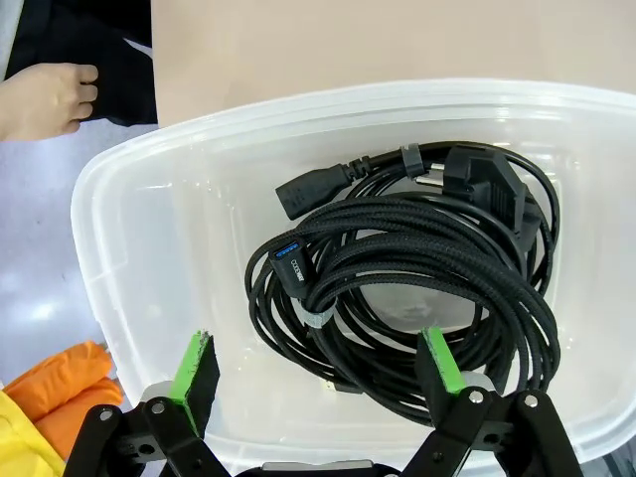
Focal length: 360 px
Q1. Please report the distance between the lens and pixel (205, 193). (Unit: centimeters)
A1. Roughly 24.7 centimeters.

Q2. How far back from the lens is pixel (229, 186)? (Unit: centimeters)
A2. Roughly 24.6 centimeters.

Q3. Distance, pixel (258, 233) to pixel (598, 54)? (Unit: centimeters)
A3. Roughly 29.7 centimeters.

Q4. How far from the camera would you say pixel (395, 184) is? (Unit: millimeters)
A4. Roughly 219 millimeters.

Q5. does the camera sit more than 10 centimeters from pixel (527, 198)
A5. Yes.

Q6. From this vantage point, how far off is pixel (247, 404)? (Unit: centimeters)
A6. Roughly 25.0 centimeters.

